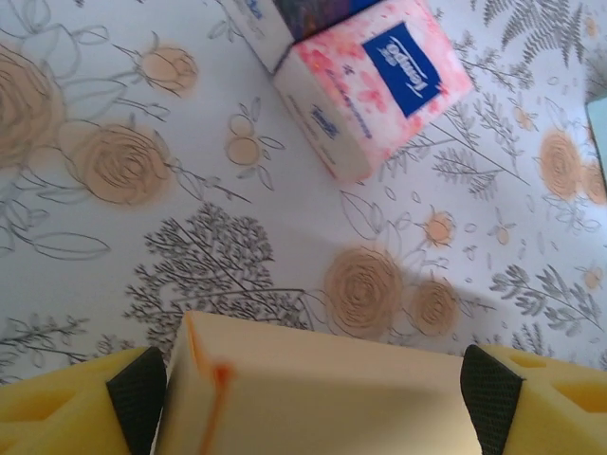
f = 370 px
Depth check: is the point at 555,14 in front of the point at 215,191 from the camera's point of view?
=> no
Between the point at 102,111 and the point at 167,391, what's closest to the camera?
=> point at 167,391
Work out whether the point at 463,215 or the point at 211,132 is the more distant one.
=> point at 463,215
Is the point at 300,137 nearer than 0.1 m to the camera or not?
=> no
